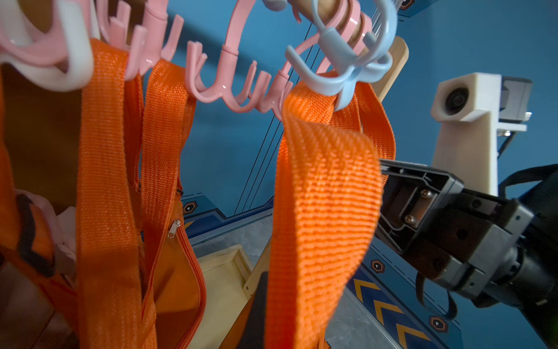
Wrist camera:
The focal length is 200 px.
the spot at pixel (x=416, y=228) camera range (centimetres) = 14.3
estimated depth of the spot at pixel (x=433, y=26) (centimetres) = 53.0
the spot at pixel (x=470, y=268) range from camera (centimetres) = 12.2
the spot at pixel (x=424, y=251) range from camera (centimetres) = 13.7
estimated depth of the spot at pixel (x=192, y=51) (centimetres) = 11.7
